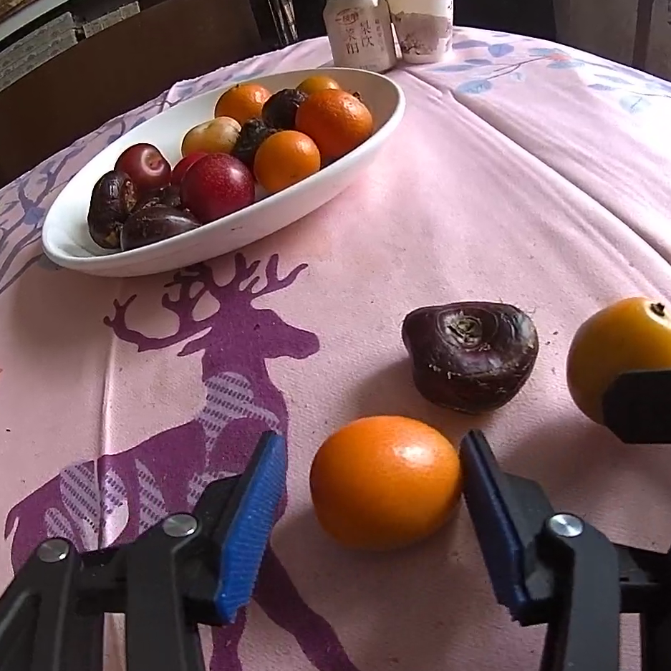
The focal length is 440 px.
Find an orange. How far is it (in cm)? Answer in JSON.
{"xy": [386, 475], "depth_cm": 10.0}
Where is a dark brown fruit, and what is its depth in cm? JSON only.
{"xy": [470, 351], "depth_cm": 13.1}
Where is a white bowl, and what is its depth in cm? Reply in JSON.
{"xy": [374, 87], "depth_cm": 27.7}
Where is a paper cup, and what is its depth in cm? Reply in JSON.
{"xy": [418, 6], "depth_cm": 33.2}
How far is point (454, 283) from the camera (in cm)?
17.9
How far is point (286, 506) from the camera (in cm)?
12.8
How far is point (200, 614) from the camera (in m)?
0.059
